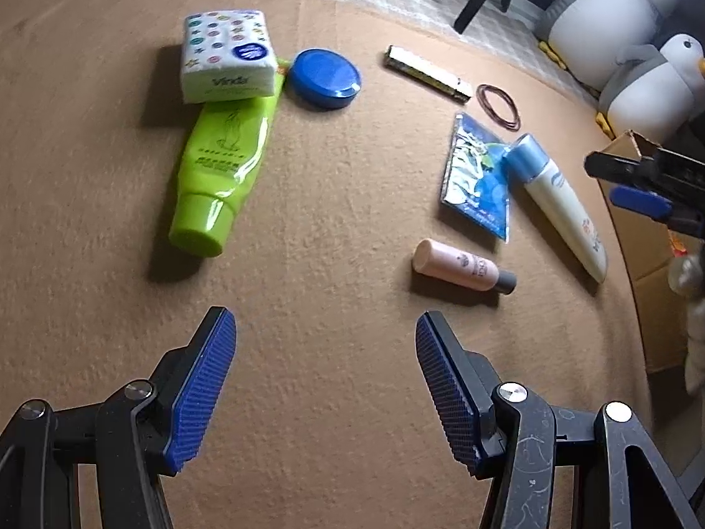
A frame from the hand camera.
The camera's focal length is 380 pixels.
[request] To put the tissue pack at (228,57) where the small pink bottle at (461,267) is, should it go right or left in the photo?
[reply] right
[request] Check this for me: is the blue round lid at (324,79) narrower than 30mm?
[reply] nope
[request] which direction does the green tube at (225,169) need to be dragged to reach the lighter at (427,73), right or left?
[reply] right
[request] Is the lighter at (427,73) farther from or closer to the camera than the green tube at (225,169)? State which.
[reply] farther
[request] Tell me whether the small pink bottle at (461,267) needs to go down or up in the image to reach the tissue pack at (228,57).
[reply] up
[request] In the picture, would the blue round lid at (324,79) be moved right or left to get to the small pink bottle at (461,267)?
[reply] right
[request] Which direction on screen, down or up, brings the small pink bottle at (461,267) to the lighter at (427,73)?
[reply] up
